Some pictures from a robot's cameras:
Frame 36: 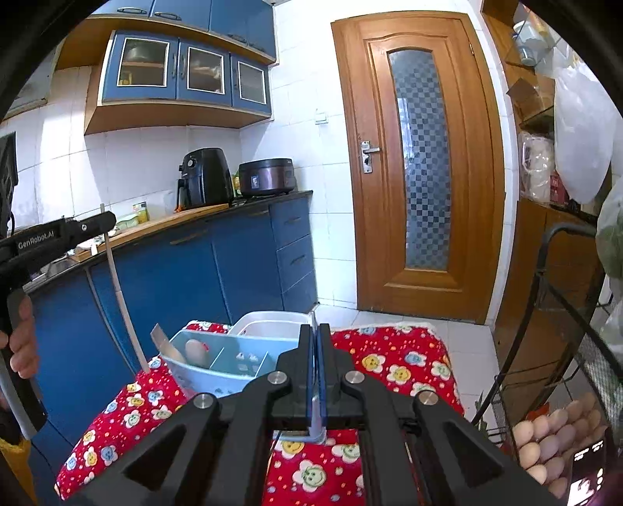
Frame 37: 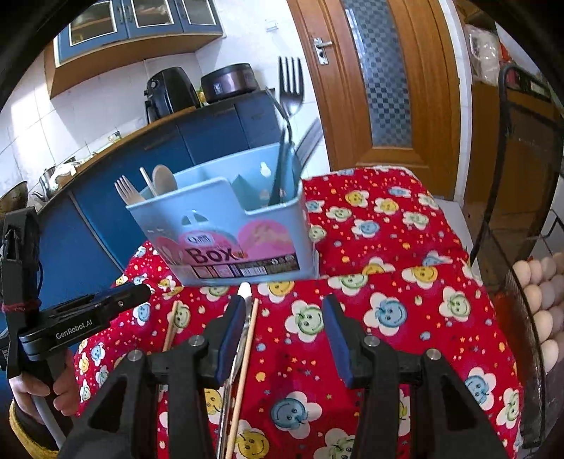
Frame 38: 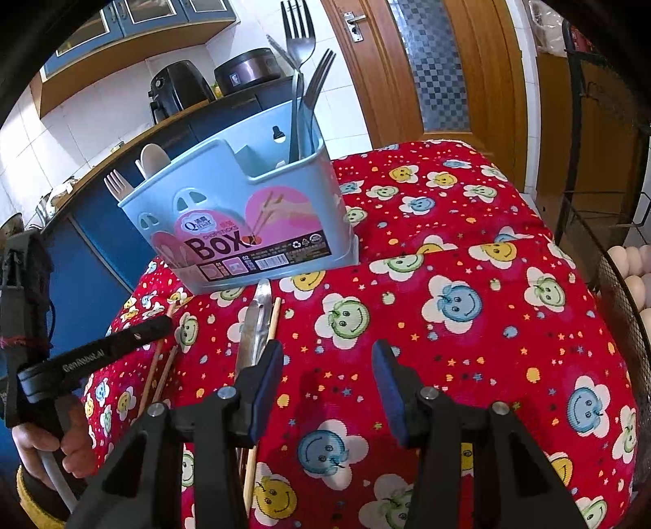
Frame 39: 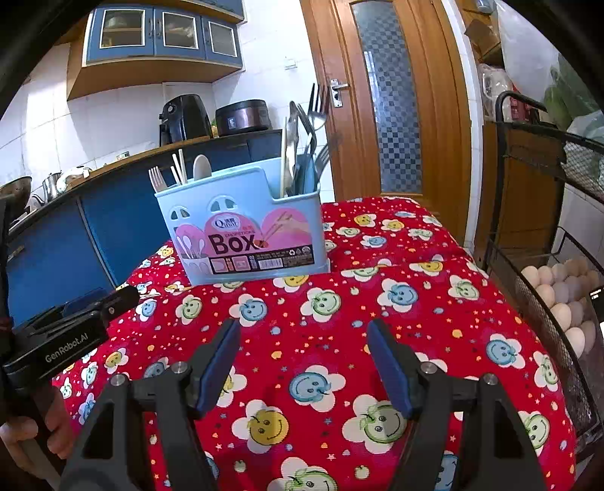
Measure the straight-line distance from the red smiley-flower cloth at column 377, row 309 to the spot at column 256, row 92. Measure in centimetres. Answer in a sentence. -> The 3D distance between the red smiley-flower cloth at column 377, row 309 and the spot at column 256, row 92 comes to 160.3 cm.
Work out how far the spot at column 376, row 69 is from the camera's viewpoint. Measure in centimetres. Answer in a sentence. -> In camera coordinates, the spot at column 376, row 69 has a depth of 90.2 cm.
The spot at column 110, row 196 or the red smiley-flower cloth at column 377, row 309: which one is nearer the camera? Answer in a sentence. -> Between the spot at column 110, row 196 and the red smiley-flower cloth at column 377, row 309, the one closer to the camera is the red smiley-flower cloth at column 377, row 309.
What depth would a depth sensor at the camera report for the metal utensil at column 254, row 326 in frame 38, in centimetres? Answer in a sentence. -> Looking through the camera, the metal utensil at column 254, row 326 in frame 38 is about 18.4 cm away.
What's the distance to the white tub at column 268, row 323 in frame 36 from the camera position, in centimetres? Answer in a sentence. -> The white tub at column 268, row 323 in frame 36 appears at a camera distance of 41.9 cm.
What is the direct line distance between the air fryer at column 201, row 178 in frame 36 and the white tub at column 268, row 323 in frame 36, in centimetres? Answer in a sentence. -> The distance of the air fryer at column 201, row 178 in frame 36 from the white tub at column 268, row 323 in frame 36 is about 81.3 cm.
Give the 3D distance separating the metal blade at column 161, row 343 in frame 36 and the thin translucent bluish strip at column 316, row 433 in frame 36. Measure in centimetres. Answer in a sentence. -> The metal blade at column 161, row 343 in frame 36 and the thin translucent bluish strip at column 316, row 433 in frame 36 are 21.9 cm apart.
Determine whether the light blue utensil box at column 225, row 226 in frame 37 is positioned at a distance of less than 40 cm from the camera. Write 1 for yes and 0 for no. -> 1
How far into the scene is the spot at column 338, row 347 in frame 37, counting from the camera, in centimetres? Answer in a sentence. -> The spot at column 338, row 347 in frame 37 appears at a camera distance of 8.1 cm.
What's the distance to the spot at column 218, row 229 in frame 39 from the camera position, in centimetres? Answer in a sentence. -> From the lens, the spot at column 218, row 229 in frame 39 is about 23.4 cm away.
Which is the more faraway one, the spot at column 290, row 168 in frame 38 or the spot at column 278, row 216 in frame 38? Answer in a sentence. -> Comparing the spot at column 290, row 168 in frame 38 with the spot at column 278, row 216 in frame 38, the object at greater depth is the spot at column 278, row 216 in frame 38.
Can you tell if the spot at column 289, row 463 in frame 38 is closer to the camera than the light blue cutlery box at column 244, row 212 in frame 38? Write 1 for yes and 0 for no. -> 1
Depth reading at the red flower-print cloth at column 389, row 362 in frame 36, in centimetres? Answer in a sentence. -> The picture puts the red flower-print cloth at column 389, row 362 in frame 36 at a depth of 37.0 cm.
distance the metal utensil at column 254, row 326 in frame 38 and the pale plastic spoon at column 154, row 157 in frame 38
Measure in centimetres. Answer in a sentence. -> The metal utensil at column 254, row 326 in frame 38 and the pale plastic spoon at column 154, row 157 in frame 38 sit about 15.7 cm from each other.
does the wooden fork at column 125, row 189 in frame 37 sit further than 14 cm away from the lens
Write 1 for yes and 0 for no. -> 1
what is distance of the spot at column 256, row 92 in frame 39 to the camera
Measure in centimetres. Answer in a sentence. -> The spot at column 256, row 92 in frame 39 has a depth from the camera of 122.0 cm.
